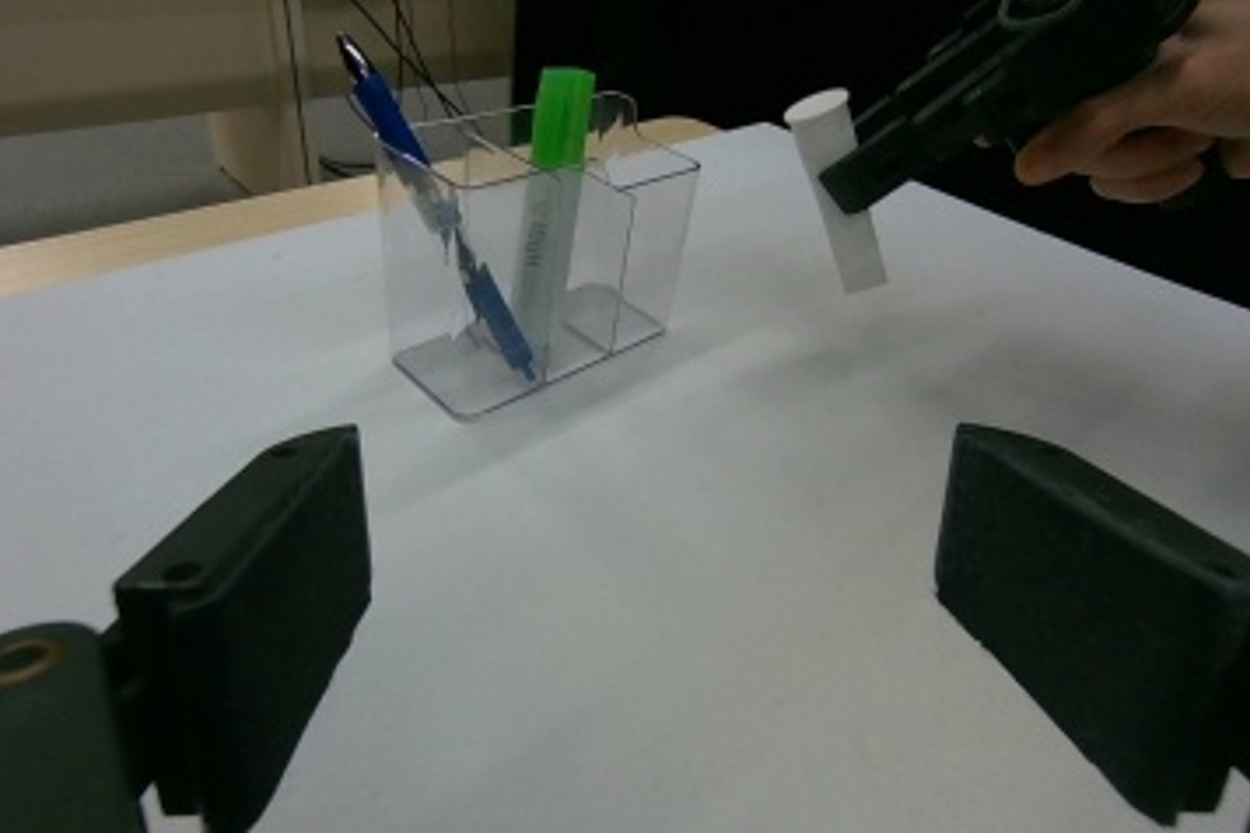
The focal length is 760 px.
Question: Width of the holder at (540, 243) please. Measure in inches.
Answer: 5

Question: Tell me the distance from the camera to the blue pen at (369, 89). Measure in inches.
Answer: 11

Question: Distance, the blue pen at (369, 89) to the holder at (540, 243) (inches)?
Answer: 3

